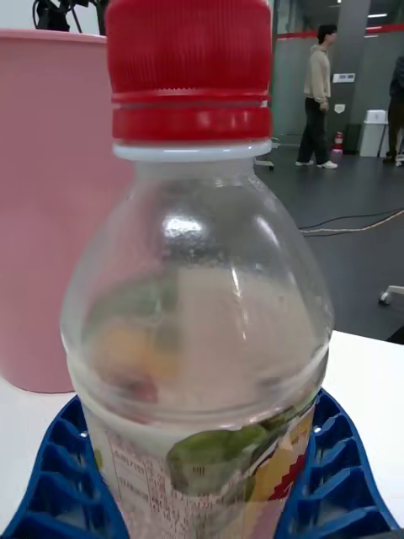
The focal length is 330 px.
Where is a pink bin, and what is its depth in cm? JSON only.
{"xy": [58, 169], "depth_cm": 17.2}
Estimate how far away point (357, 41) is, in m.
4.935
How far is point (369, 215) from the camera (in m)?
2.960
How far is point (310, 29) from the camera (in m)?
5.315
